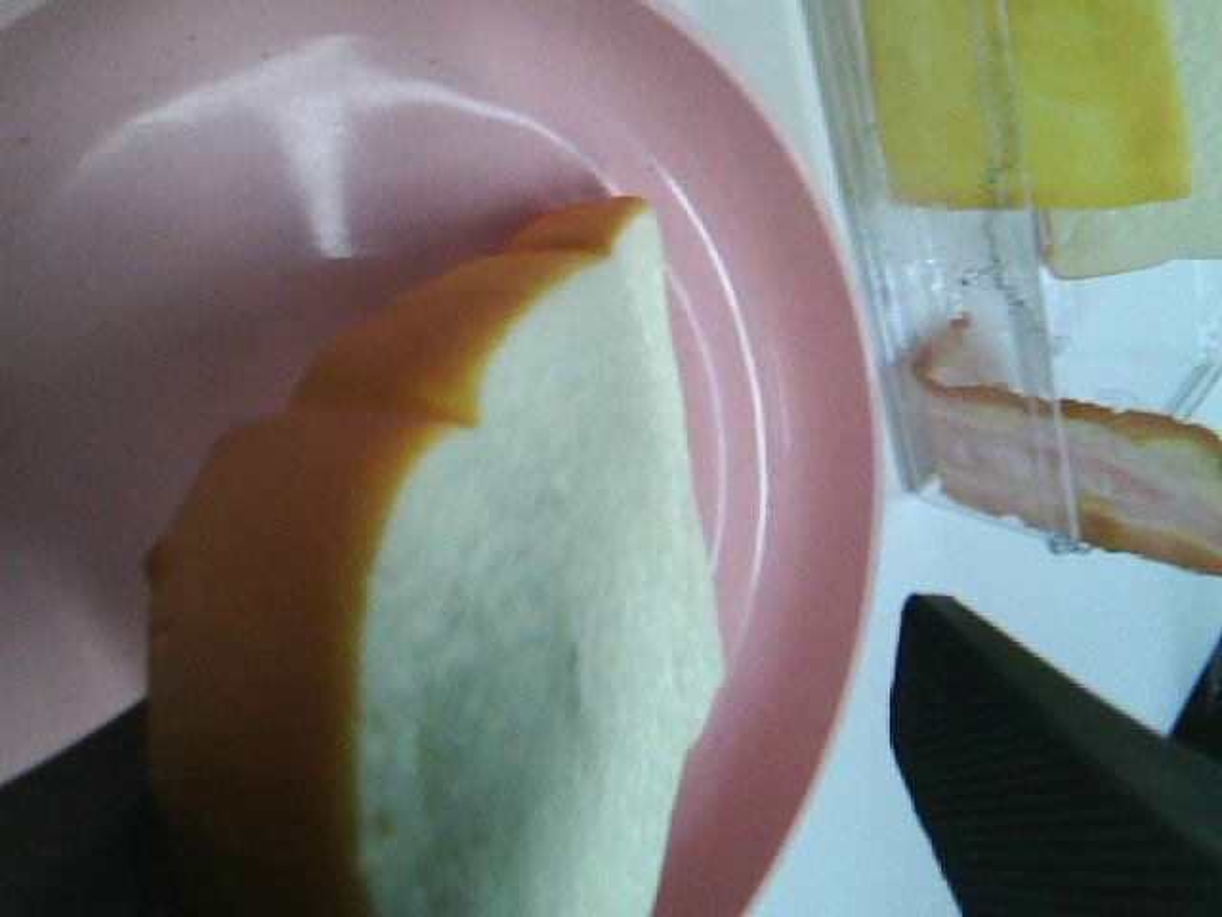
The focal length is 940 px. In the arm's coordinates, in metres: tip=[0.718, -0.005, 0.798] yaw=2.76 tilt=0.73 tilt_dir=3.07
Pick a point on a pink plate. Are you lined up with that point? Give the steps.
Pink plate: pixel (226, 180)
Spot straight below the gripper: (368, 547)
Offset right in the picture ≈ -0.023 m
Offset up in the picture ≈ 0.062 m
Picture right, in the arm's axes = (cos(yaw), sin(yaw)) = (cos(2.76), sin(2.76)) = (-0.928, 0.372)
Picture up, in the arm's axes = (-sin(yaw), cos(yaw)) = (-0.372, -0.928)
Move = offset right × picture right + offset up × picture up = -0.023 × (-0.928, 0.372) + 0.062 × (-0.372, -0.928) = (-0.002, -0.066) m
New position = tip + move = (0.718, -0.005) + (-0.002, -0.066) = (0.716, -0.071) m
Distance to move = √((-0.002)² + (-0.066)²) = 0.066 m
Lined up (within 0.02 m)? 0.066 ≥ 0.02, so no
